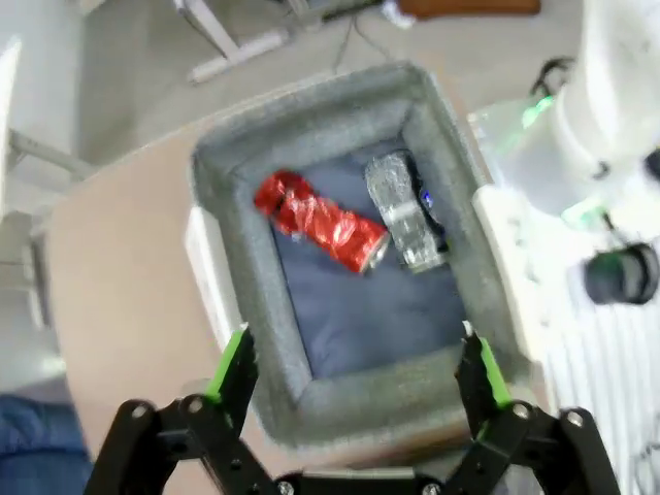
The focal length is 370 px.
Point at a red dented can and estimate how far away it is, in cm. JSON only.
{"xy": [354, 239], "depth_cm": 32.9}
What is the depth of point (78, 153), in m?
1.535
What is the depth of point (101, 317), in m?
0.425
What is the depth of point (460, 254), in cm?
33.0
